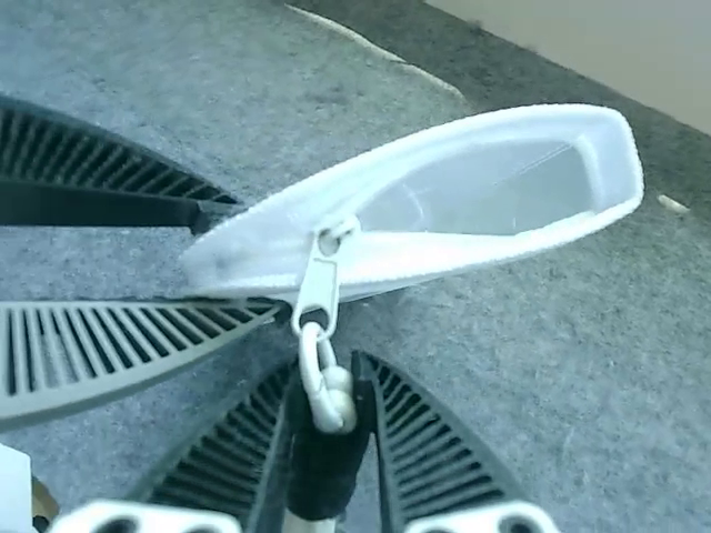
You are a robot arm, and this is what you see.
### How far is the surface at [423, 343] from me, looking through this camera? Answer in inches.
12.0 inches from the camera.

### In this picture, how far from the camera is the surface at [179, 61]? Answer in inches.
The camera is 16.8 inches from the surface at [179, 61].

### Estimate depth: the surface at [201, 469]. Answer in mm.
It's about 80 millimeters away.

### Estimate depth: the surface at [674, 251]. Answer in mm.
352 millimeters or so.

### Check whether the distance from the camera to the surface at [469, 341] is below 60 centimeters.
Yep.

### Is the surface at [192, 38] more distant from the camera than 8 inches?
Yep.

